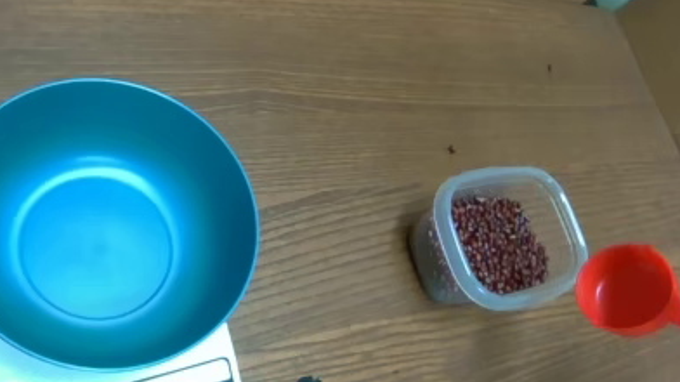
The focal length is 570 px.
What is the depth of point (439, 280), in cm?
48.3
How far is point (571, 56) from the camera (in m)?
0.766
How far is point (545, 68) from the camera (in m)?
0.727
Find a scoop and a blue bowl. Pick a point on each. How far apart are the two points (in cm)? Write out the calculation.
Scoop: at (628, 287), depth ≈ 39.9 cm
Blue bowl: at (99, 221), depth ≈ 36.3 cm
Gap across the image ≈ 36.6 cm
Depth gap = 39.9 − 36.3 = 3.6 cm
Total distance = √(gap across the image² + depth gap²) = √(36.6² + 3.6²) = 36.8 cm
